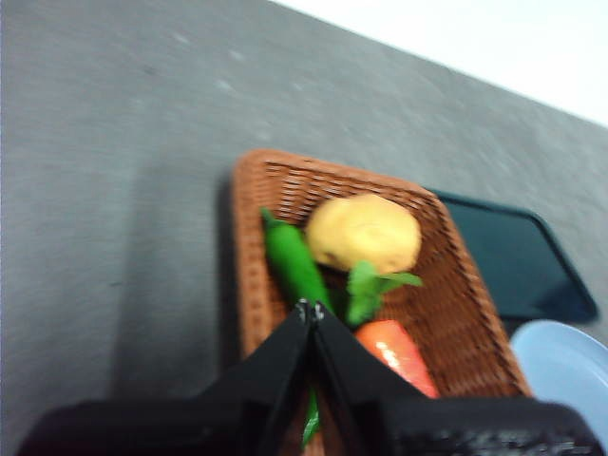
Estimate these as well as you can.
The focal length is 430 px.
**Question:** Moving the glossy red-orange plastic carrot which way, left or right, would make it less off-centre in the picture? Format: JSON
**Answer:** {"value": "left"}

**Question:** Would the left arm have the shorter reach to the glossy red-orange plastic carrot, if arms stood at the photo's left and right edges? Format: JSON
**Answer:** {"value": "no"}

